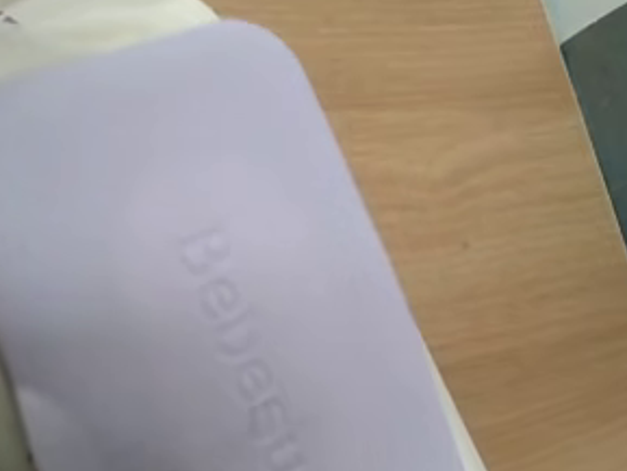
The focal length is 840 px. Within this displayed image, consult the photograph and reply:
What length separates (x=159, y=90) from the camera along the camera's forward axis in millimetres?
146

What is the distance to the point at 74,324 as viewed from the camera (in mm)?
124

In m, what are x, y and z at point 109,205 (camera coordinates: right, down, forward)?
(-0.032, -0.005, 0.131)

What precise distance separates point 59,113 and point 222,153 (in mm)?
33

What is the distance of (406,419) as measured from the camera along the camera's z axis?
0.160m

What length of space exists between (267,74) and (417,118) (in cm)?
14.7

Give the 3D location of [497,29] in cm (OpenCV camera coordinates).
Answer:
(7.0, -8.0, 34.6)

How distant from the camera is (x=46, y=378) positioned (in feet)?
0.395

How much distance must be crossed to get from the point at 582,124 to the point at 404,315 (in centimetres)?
21.7

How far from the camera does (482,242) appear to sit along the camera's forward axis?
0.999 ft

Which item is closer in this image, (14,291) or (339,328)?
(14,291)

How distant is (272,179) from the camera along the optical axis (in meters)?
0.157

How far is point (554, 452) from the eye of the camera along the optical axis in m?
0.294

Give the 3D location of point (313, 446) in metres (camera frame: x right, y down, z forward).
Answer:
(0.000, 0.037, 0.146)

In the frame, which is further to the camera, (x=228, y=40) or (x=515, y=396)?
(x=515, y=396)

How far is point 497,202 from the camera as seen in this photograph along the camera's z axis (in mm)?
315

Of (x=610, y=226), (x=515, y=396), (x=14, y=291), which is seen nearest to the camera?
(x=14, y=291)

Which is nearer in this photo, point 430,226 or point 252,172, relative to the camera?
point 252,172

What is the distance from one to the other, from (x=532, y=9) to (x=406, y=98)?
93 mm

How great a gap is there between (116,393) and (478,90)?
234 millimetres

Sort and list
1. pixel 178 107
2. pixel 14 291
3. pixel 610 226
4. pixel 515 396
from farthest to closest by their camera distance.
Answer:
pixel 610 226 > pixel 515 396 > pixel 178 107 > pixel 14 291

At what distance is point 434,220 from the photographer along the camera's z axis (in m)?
0.294
